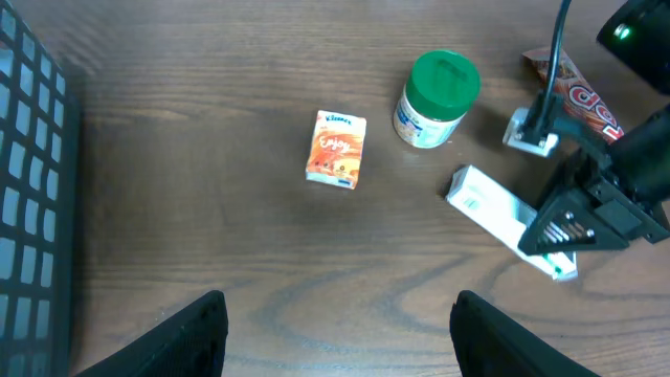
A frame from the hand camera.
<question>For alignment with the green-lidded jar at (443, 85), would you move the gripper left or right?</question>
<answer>Right.</answer>
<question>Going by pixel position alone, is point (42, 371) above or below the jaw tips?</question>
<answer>Below.</answer>
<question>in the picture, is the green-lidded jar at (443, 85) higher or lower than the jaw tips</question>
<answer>Higher.</answer>
